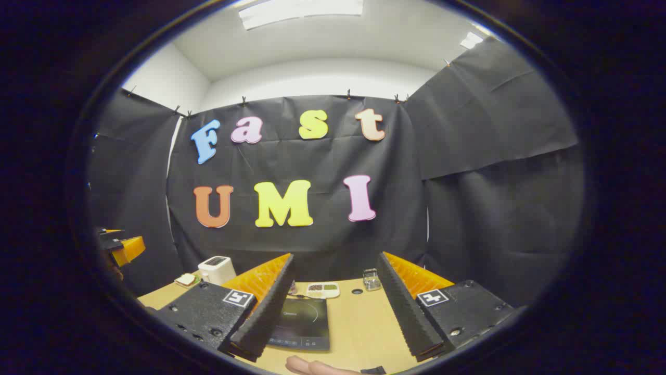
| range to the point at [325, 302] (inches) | 21.5 |
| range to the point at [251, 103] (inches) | 41.9 |
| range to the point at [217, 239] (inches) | 32.2 |
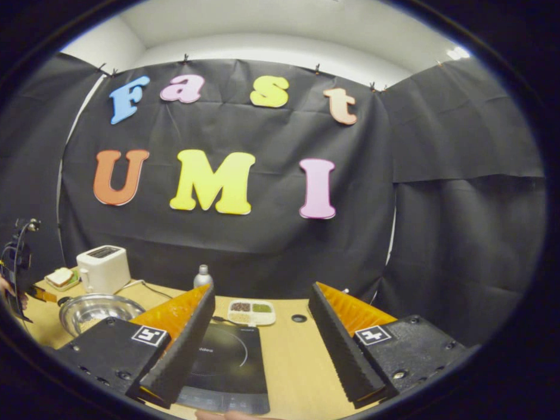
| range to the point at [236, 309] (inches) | 22.1 |
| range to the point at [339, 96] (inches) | 35.7 |
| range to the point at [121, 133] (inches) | 25.9 |
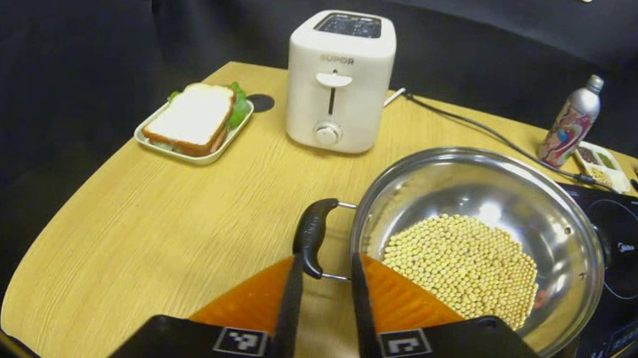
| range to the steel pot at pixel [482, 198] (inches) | 10.9 |
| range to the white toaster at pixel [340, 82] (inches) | 10.5 |
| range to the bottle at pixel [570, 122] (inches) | 11.7 |
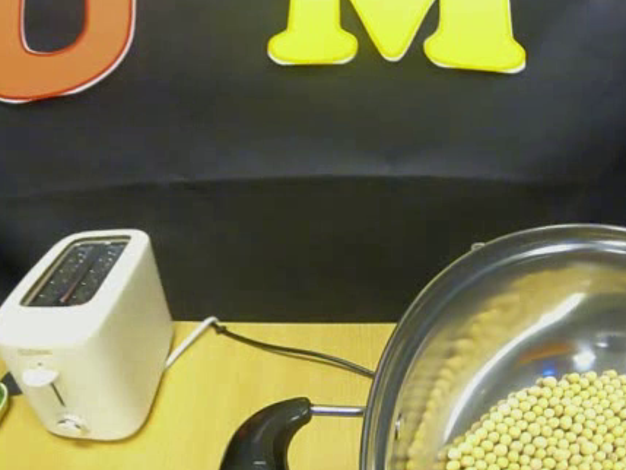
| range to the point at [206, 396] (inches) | 17.9 |
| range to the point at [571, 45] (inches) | 21.4 |
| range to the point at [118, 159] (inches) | 23.2 |
